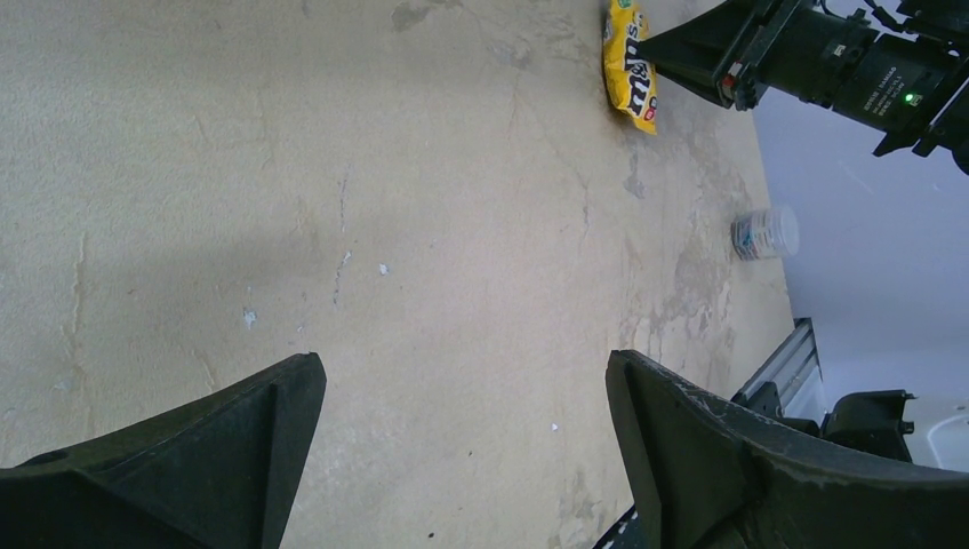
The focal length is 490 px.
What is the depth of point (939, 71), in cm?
31.4
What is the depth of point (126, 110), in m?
0.190
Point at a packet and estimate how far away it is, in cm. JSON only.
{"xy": [631, 71], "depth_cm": 41.3}
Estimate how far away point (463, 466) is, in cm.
28.1
